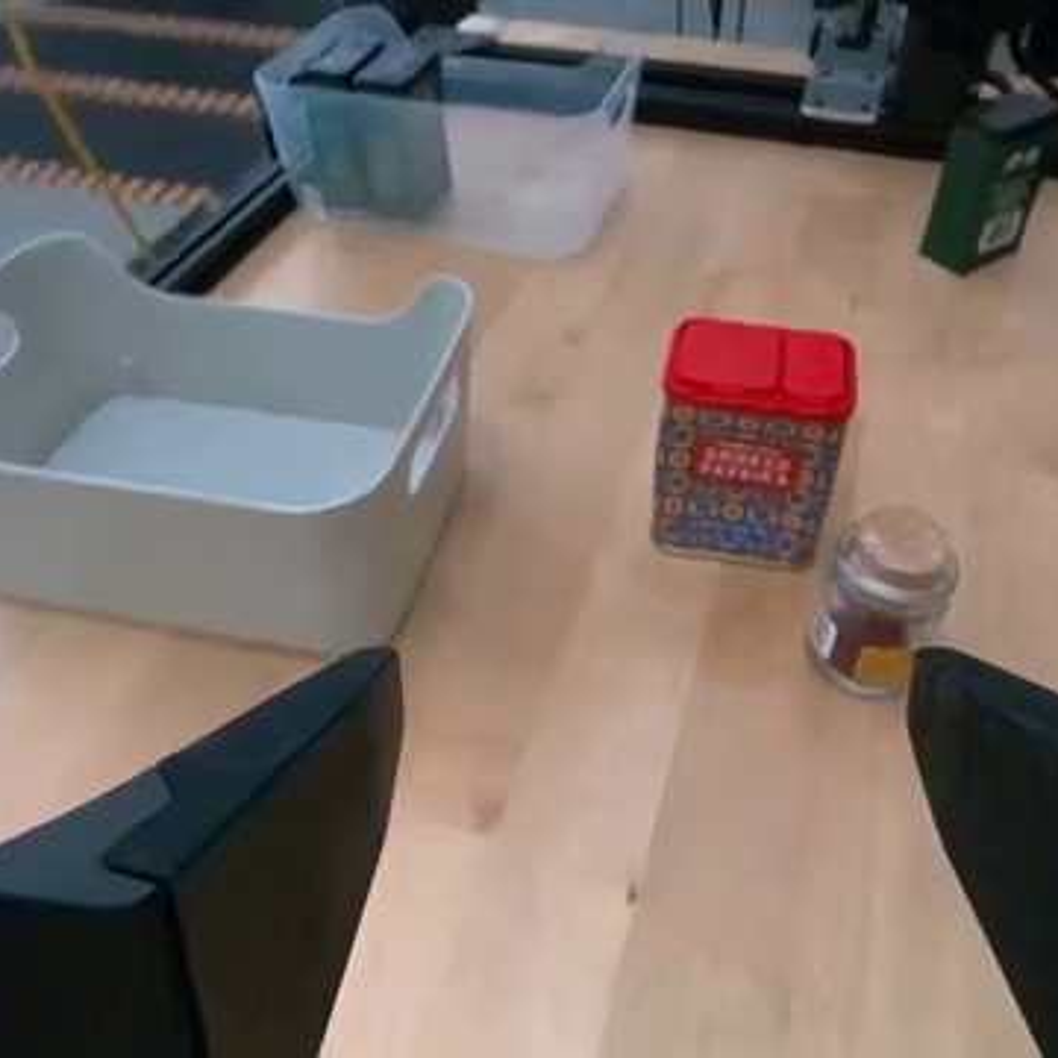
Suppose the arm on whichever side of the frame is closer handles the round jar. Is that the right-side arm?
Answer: yes
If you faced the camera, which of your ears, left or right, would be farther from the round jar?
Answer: right
